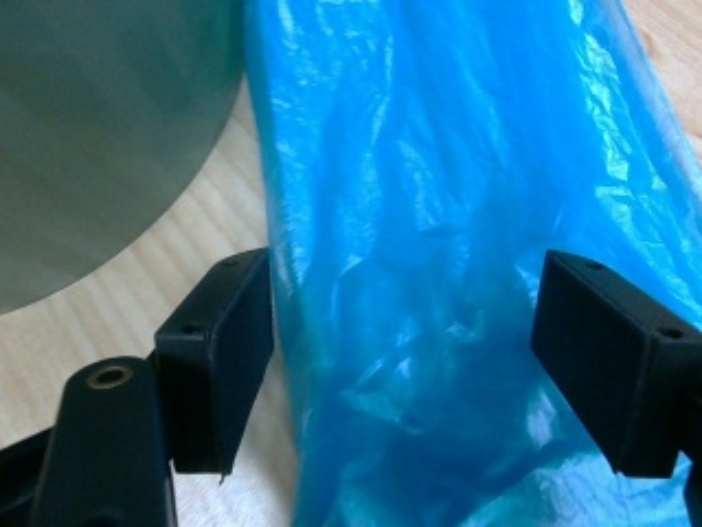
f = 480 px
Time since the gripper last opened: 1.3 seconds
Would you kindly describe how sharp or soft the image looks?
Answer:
The image looks a little soft and grainy, without much fine detail.
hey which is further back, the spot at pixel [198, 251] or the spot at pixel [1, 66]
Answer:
the spot at pixel [198, 251]
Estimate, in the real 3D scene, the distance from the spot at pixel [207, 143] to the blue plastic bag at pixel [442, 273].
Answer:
approx. 71 mm
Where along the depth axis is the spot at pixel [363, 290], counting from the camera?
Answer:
approx. 115 mm
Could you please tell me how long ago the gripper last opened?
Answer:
The gripper last opened 1.3 seconds ago.
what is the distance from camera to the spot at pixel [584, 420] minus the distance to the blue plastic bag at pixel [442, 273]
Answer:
approx. -41 mm
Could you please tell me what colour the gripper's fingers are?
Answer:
The gripper's fingers are black.
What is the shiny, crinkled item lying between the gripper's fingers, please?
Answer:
It looks like a blue plastic bag or a piece of plastic sheeting.
